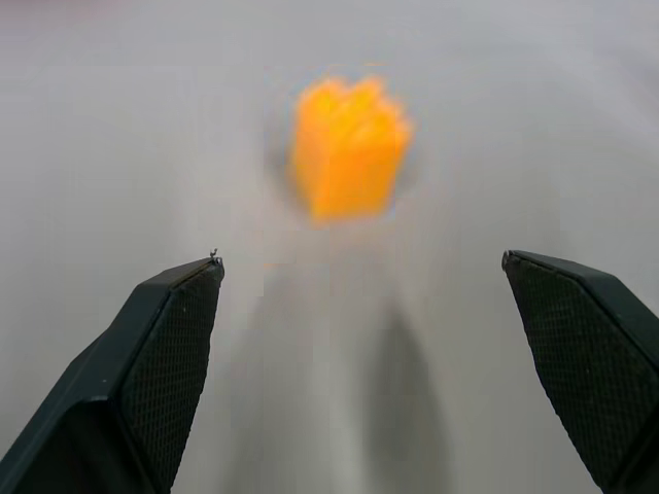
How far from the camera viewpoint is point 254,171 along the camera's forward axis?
17.9 cm

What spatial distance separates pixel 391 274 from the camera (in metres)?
0.158

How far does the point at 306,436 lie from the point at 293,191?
0.099 metres

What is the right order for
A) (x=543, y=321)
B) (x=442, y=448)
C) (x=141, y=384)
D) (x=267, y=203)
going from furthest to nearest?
(x=267, y=203) > (x=442, y=448) > (x=543, y=321) > (x=141, y=384)

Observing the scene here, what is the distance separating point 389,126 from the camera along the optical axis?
0.147 m

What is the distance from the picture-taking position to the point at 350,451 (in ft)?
0.372

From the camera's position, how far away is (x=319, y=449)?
4.40 inches

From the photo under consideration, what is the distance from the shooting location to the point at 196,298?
0.267 ft

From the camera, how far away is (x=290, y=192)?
0.174 m

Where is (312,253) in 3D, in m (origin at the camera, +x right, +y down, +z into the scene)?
(-0.007, 0.002, 0.157)

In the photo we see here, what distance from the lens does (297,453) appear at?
0.359ft

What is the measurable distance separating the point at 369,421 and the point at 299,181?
0.327ft

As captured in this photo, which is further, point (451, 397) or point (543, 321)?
point (451, 397)

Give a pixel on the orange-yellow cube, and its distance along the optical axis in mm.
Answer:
[349, 148], 139 mm

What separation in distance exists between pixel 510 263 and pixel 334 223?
3.13 inches

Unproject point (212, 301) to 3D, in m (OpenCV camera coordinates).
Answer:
(-0.027, 0.012, 0.092)

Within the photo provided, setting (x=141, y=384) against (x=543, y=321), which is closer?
(x=141, y=384)

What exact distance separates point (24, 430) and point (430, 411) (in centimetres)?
10.4
